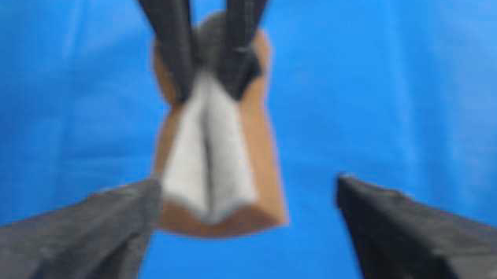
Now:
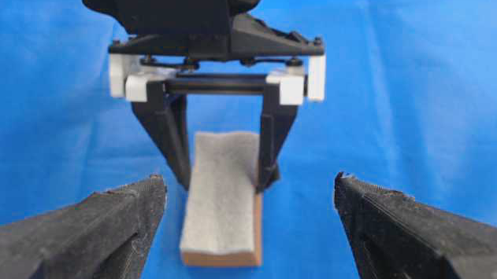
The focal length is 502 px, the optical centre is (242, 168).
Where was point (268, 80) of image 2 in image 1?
moved
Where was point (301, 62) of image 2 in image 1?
moved
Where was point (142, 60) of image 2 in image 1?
moved
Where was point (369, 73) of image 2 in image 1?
[384, 53]
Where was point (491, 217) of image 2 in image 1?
out of view
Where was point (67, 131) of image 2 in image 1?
[37, 124]
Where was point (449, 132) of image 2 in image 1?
[476, 129]
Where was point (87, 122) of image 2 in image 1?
[60, 112]
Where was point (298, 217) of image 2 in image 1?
[302, 232]
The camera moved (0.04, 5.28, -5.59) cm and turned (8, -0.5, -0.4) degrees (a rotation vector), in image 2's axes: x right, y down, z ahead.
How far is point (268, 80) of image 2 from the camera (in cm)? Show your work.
In image 1: it moved, so can't triangulate
Depth ≈ 29.9 cm
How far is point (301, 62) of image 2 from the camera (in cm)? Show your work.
In image 1: it moved, so can't triangulate
Depth ≈ 31.1 cm
